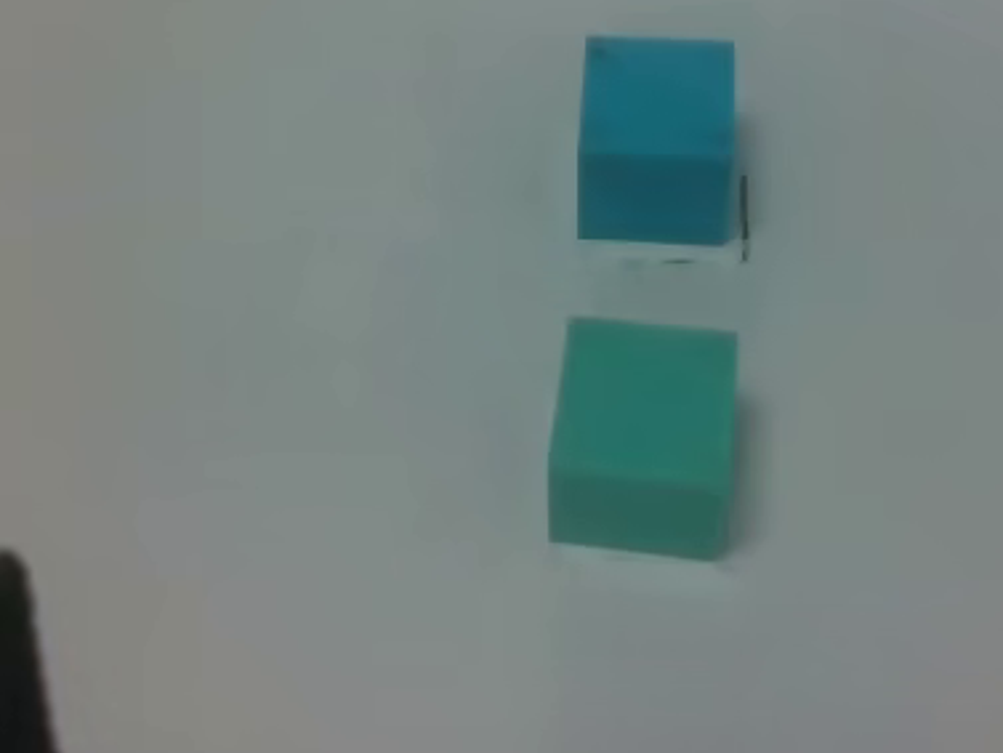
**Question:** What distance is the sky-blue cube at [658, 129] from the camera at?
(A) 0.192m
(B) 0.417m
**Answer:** (B) 0.417m

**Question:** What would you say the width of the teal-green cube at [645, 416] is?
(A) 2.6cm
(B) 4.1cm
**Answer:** (B) 4.1cm

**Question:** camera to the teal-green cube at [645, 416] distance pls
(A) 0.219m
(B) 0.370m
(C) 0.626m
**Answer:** (B) 0.370m

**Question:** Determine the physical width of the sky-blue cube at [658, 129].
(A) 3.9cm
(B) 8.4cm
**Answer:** (A) 3.9cm

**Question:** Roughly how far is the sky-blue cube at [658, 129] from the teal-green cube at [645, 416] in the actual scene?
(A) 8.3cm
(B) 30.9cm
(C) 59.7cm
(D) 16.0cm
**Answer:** (A) 8.3cm

